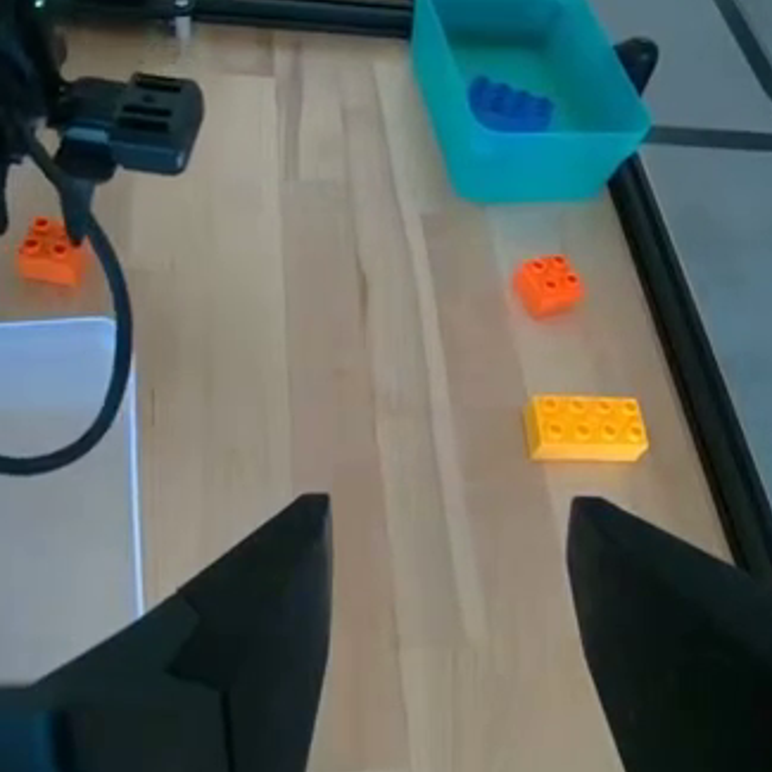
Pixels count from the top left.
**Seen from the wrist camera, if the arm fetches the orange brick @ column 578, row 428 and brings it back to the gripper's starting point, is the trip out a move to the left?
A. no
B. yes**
A. no

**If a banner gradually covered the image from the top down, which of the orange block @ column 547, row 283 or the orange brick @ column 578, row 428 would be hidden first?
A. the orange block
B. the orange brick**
A. the orange block

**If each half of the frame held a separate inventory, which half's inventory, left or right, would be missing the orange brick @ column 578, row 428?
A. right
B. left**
B. left

